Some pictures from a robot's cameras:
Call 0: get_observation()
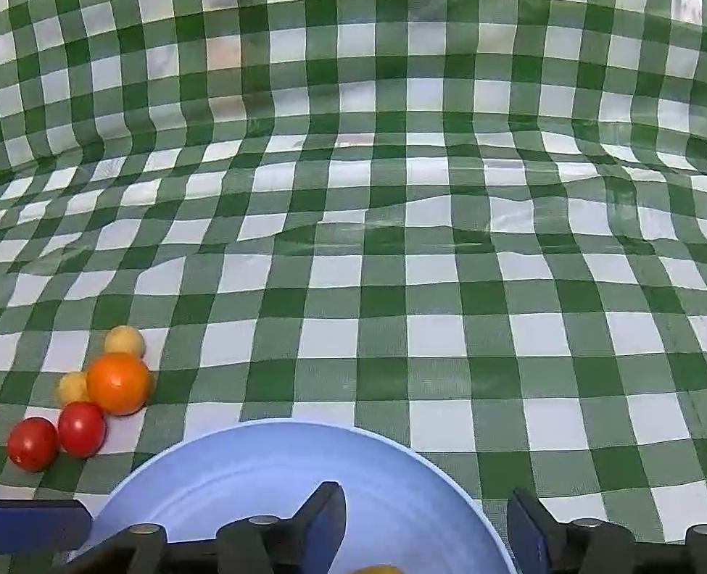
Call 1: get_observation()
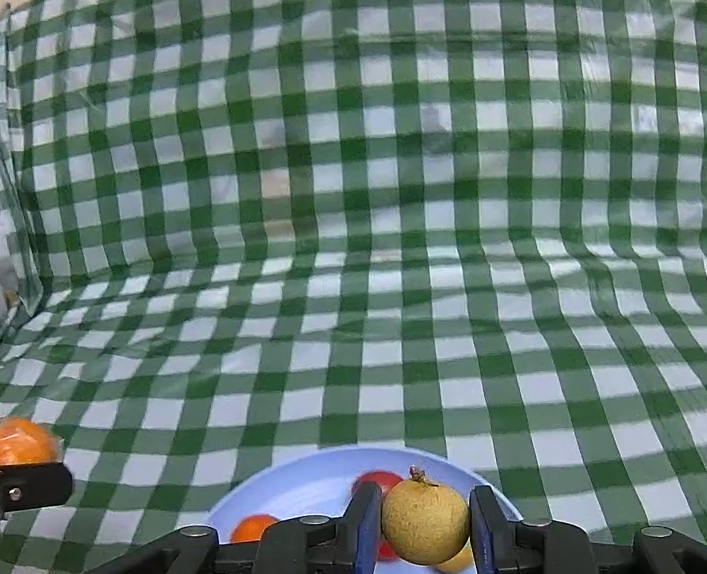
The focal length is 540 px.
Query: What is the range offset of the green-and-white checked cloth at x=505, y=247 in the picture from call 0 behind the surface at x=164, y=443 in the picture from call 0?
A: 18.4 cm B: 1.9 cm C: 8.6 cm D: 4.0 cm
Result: C
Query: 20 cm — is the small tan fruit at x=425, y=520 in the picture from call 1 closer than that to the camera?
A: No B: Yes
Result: B
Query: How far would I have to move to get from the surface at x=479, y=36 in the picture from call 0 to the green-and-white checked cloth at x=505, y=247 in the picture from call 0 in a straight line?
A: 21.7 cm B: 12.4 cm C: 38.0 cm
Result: A
